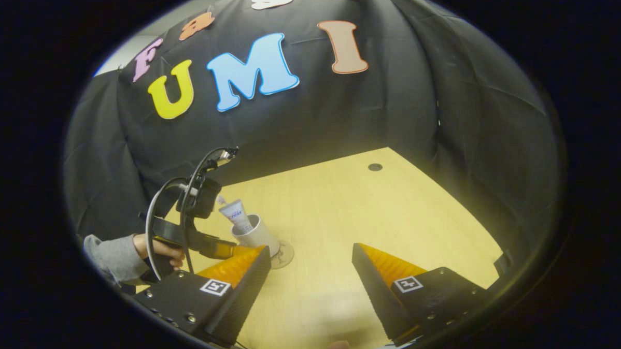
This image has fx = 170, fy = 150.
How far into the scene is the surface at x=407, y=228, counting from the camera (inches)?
That's 12in.
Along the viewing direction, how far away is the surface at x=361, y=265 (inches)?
I'd say 5in.
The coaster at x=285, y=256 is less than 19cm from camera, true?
no
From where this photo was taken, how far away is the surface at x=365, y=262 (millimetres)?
About 113mm.
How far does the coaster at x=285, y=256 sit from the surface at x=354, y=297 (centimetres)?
Looks like 18cm.
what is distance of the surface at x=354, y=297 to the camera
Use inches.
Around 8in.
